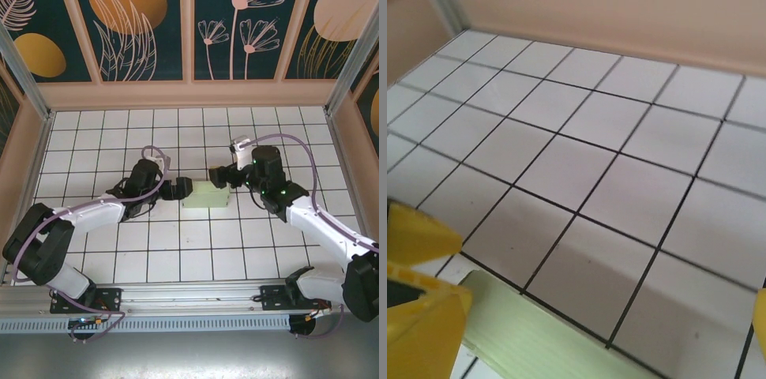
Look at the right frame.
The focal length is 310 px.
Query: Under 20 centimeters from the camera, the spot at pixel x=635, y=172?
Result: nope
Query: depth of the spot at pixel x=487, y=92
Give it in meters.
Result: ~0.546 meters
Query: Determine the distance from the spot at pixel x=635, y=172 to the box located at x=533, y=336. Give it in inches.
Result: ~9.3 inches
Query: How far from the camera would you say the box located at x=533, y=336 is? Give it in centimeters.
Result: ~18.6 centimeters
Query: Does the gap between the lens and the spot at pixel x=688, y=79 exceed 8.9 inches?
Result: yep
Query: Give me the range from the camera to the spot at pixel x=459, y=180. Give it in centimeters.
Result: ~43.1 centimeters
